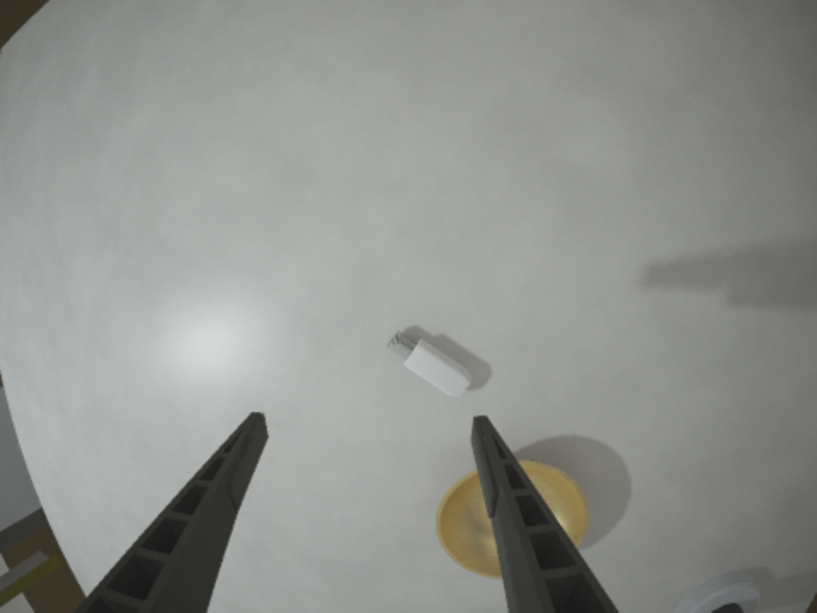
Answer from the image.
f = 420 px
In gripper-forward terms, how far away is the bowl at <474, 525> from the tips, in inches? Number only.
3.0
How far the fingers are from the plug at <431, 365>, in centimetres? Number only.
11.1
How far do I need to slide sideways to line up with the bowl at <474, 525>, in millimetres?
66 right
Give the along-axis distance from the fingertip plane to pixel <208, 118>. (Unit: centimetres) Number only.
19.1
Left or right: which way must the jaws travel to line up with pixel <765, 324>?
right
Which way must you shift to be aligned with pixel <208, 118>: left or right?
left
